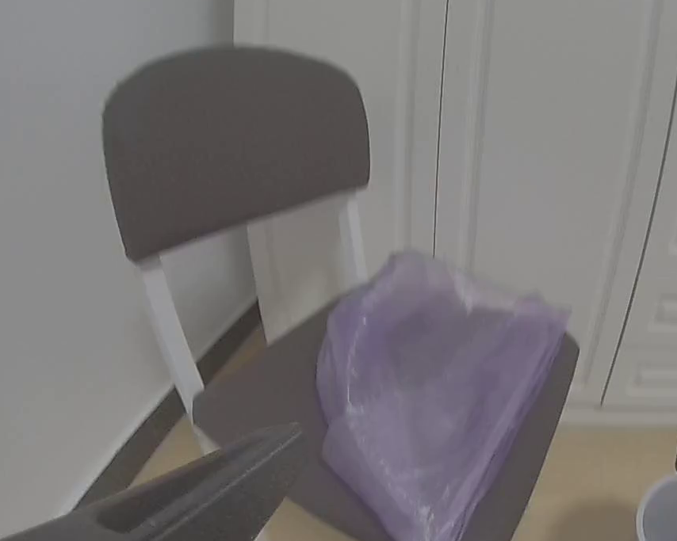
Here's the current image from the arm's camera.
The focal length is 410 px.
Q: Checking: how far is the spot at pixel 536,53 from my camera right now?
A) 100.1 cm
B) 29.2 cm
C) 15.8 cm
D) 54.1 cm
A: D)
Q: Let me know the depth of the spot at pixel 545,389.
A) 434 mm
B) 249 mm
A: A)
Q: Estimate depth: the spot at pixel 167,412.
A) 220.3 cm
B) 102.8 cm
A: B)
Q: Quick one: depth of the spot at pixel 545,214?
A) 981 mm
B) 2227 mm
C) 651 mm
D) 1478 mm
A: C)
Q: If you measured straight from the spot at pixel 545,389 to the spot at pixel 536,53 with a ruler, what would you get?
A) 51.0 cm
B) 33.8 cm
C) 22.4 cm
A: A)
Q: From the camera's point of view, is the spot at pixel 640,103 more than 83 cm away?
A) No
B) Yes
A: A)
